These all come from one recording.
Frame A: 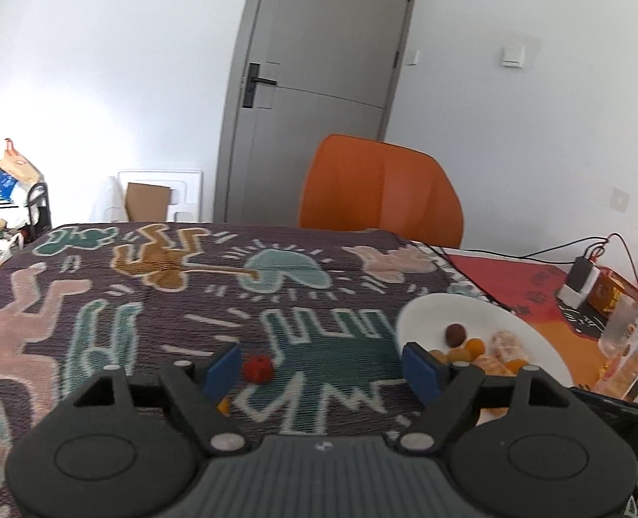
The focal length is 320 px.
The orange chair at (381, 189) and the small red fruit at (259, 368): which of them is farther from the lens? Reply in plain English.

The orange chair is further.

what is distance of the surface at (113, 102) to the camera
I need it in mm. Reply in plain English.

Close to 1237 mm.

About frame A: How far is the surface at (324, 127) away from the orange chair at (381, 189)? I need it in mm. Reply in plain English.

Roughly 956 mm.

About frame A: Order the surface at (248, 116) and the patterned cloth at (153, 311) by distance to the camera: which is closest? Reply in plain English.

The patterned cloth at (153, 311) is nearer.

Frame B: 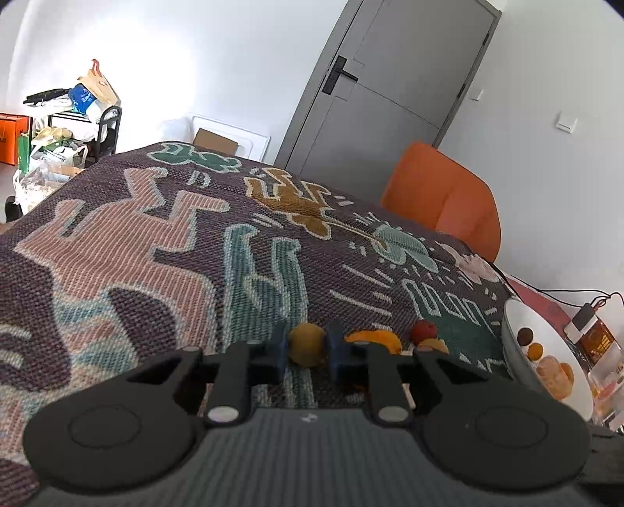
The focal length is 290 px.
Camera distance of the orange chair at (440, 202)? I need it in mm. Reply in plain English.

I'd estimate 806 mm.

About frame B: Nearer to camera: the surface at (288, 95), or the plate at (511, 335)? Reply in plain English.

The plate at (511, 335) is in front.

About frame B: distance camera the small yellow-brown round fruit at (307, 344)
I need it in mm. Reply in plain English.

Around 151 mm.

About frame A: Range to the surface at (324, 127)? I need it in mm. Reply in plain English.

Its depth is about 1638 mm.

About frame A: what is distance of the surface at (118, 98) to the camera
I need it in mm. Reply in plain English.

That's 1238 mm.

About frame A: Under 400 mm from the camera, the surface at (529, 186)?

Nope

